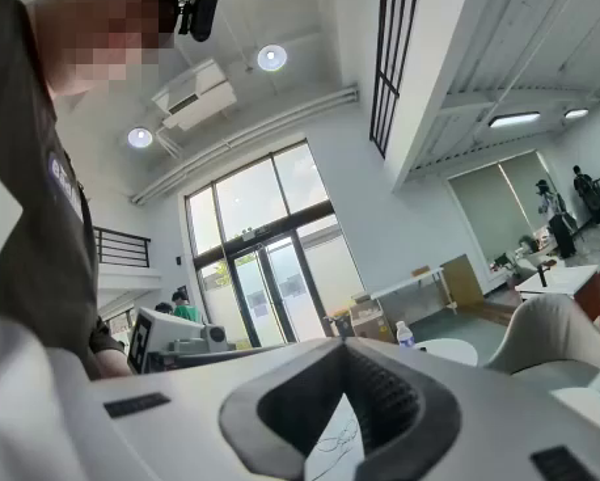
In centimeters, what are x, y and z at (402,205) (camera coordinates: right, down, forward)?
(188.9, -67.0, 331.1)

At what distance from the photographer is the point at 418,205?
10.609 feet

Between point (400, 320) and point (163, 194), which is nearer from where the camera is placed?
point (400, 320)

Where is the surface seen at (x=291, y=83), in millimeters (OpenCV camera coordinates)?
(-329, -3460, 3762)

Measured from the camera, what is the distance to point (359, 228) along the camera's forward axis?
3.442m

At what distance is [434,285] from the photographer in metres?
2.859

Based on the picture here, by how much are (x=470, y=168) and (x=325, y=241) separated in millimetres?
3604

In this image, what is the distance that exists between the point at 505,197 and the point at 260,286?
18.820 feet

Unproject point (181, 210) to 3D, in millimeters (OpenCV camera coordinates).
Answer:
(-2910, -716, 4640)

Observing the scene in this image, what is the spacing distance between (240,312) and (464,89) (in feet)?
16.888

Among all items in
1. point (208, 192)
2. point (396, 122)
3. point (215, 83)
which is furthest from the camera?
point (208, 192)

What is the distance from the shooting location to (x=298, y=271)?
12.721 feet

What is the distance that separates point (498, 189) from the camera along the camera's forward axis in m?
2.966

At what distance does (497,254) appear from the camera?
2.779 metres

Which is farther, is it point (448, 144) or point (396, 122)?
point (448, 144)

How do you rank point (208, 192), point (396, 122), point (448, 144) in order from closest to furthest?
point (396, 122), point (448, 144), point (208, 192)

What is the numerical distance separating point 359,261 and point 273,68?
3.885 meters

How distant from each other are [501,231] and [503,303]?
188.0cm

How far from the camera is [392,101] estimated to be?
88.55 inches

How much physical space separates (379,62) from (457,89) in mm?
1161

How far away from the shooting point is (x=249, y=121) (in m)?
4.069

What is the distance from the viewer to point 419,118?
162.0 centimetres

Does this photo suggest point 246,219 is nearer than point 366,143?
No
